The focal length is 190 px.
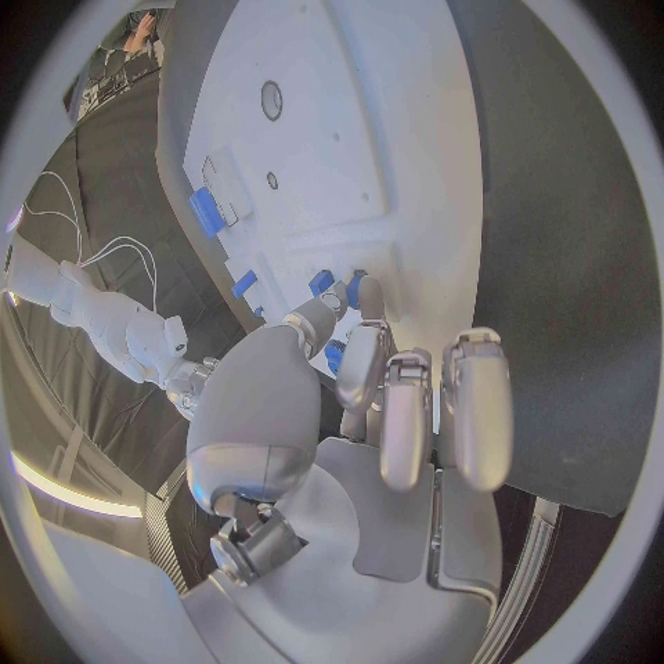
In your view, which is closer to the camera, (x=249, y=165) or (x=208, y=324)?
(x=249, y=165)

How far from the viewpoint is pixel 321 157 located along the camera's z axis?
9.3 cm

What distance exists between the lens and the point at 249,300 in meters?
0.340

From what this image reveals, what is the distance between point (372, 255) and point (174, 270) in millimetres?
1148

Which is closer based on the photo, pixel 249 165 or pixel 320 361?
pixel 249 165

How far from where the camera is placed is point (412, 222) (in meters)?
0.093

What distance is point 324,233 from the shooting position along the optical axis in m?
0.139

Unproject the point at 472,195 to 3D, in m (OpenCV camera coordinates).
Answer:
(0.065, -0.053, 0.065)

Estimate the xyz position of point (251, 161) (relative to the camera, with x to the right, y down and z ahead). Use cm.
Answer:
(-7.5, -12.4, 13.0)

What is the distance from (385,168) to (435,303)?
0.076 meters

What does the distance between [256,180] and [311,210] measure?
7.2cm

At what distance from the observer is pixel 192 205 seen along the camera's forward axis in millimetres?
200

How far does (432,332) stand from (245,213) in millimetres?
205

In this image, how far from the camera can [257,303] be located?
318mm

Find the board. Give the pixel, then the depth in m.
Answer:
(332,154), 0.088 m

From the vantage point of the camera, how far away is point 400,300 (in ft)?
0.427

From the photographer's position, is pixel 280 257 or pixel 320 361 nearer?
pixel 280 257

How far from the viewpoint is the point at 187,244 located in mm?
812
